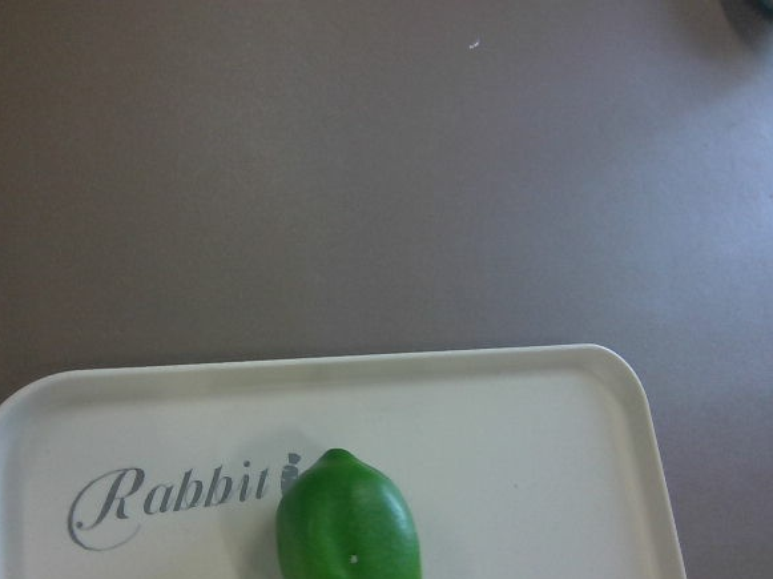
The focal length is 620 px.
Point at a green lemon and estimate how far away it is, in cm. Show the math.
Pixel: (346, 533)
Opposite edges: (277, 543), (418, 543)
Size in the image = 418 - 277 = 141 px
True size ≈ 5.0 cm
Depth = focal length * true size / size in the image = 620 * 5.0 / 141 = 22.0 cm
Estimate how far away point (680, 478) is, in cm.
33.9
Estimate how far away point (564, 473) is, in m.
0.307
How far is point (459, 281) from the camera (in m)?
0.314
